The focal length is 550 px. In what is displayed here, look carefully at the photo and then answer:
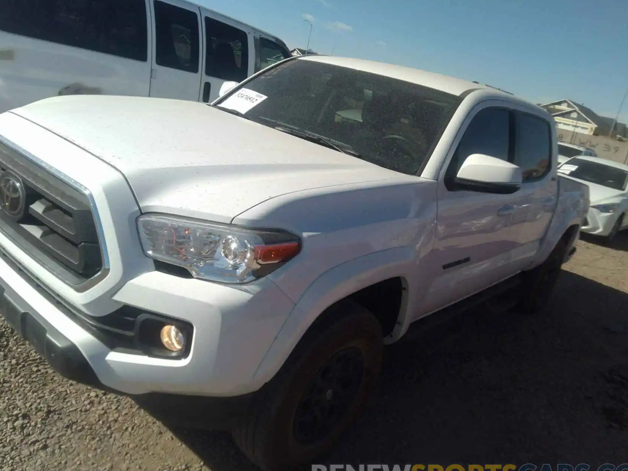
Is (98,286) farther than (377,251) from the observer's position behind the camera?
No

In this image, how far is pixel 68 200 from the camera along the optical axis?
2104 millimetres

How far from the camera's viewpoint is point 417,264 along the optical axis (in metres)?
2.76

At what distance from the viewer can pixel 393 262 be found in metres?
2.53

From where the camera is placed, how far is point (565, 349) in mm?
4710

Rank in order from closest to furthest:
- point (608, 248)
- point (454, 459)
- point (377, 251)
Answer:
1. point (377, 251)
2. point (454, 459)
3. point (608, 248)

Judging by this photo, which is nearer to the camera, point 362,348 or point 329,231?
point 329,231

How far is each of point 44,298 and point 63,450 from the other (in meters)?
0.76

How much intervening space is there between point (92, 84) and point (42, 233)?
169 inches

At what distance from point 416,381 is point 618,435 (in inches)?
51.3

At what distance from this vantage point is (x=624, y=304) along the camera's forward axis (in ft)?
20.9

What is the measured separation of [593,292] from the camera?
6.62m

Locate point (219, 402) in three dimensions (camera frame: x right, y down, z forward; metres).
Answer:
(-0.35, 0.62, 2.05)

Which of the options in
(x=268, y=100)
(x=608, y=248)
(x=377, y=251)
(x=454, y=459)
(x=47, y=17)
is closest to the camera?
(x=377, y=251)

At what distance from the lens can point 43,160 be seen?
225 centimetres

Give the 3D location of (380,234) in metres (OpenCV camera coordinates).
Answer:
(0.29, -0.01, 2.46)

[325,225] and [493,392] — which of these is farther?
[493,392]

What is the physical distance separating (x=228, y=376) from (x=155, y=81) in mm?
5541

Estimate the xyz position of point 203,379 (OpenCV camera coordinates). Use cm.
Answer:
(-38, 50, 194)

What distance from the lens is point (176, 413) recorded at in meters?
2.08

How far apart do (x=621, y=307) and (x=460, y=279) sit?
392 centimetres

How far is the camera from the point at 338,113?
11.1 ft

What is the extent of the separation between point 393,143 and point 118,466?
6.92 ft
